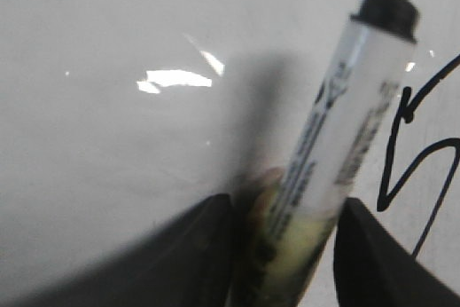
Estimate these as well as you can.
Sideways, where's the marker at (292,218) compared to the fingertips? 0.002 meters to the right, roughly.
